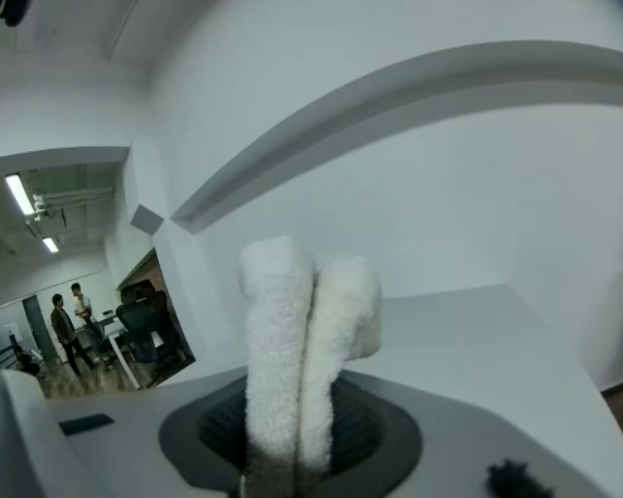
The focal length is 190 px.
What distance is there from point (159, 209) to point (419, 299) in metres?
1.56

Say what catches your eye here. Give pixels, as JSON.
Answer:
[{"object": "cloth", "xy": [296, 366]}]

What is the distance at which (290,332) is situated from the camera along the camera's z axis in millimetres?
75

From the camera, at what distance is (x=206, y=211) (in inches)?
45.01

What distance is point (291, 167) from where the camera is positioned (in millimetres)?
797

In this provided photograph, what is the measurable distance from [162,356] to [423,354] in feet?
7.29

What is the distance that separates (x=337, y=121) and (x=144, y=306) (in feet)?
6.78

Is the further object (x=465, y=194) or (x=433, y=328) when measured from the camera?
(x=465, y=194)

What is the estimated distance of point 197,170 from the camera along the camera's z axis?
876 millimetres

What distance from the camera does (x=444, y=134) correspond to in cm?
51.5

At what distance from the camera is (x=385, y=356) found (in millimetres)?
381

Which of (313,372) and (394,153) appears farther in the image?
(394,153)

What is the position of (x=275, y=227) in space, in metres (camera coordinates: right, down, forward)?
(-0.170, -0.104, 0.894)

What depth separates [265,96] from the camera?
2.043 feet

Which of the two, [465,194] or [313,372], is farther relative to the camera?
[465,194]

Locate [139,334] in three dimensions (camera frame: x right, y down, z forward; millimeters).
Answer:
(-1661, 793, 1299)

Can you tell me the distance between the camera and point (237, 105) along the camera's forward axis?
27.18 inches

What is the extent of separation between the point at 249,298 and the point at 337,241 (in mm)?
694
